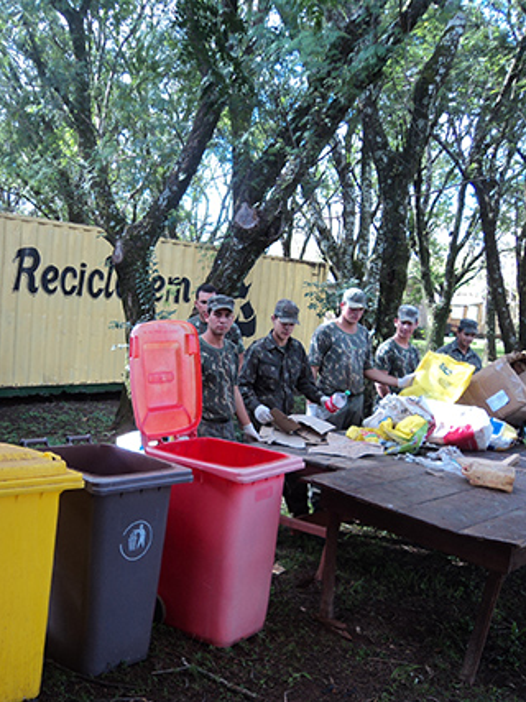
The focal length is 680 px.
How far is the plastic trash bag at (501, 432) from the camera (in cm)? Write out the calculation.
Endpoints: (494, 417), (494, 450)
Real size ≈ 24.5 cm
Size in pixels = 450 - 417 = 33 px
Distance from the camera = focal length × real size / size in pixels = 680 × 24.5 / 33 = 504.8 cm
